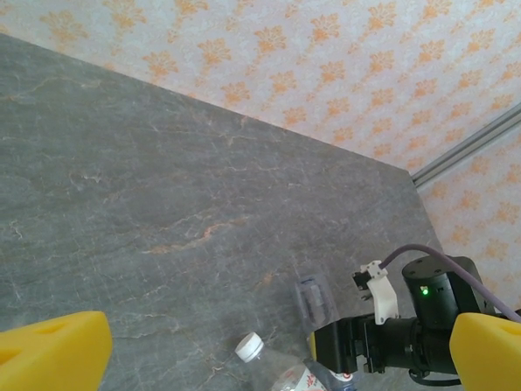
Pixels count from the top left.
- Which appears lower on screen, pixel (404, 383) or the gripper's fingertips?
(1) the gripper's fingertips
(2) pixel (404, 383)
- (2)
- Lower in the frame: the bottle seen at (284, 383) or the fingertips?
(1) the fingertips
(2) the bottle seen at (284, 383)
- (2)
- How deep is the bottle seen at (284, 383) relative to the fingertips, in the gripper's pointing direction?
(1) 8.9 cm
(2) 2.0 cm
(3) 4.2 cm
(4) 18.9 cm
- (4)
